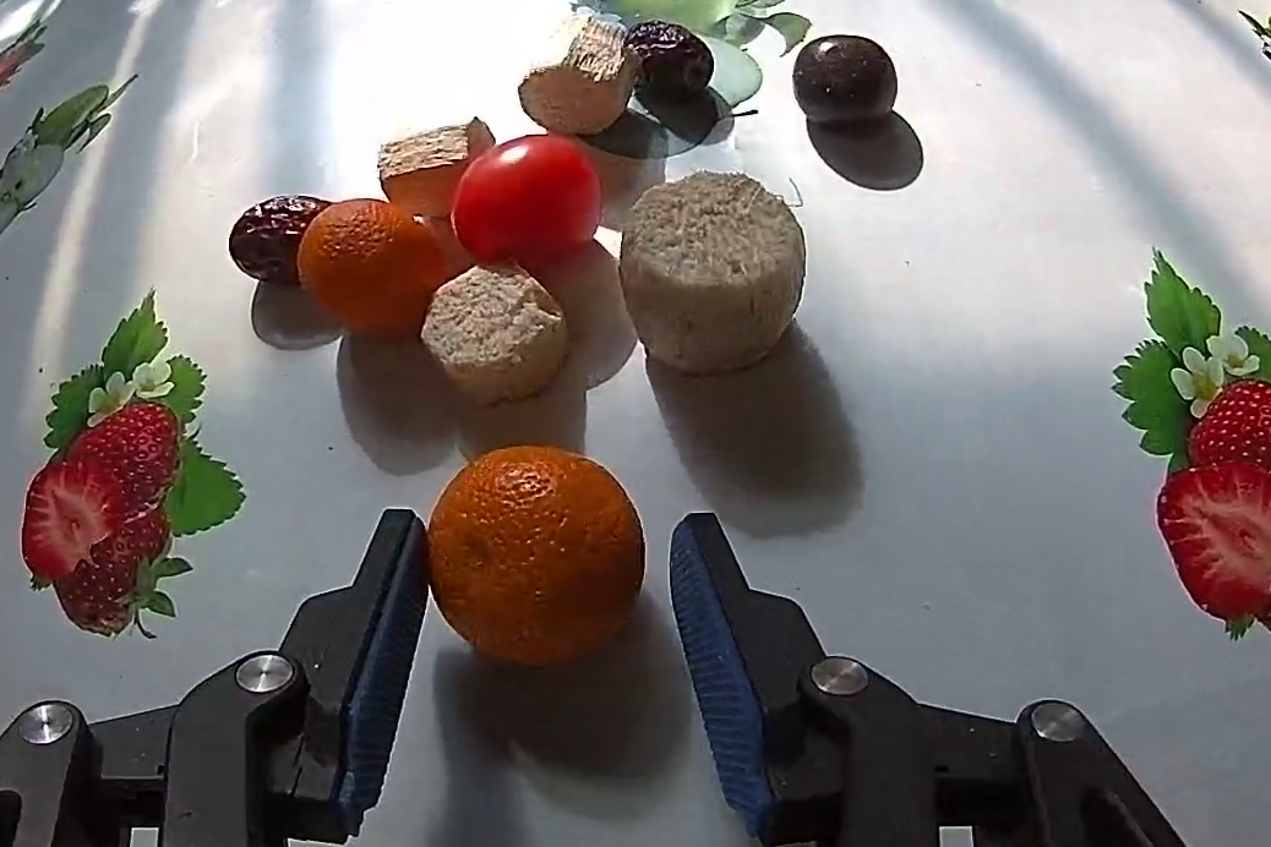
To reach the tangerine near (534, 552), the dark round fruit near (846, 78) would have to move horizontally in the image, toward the left.
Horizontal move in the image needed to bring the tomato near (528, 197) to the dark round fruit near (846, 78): right.
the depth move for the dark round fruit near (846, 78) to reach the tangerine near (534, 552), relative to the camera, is closer
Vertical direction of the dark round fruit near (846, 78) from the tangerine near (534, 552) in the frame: up
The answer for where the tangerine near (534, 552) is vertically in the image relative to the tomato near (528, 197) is down.
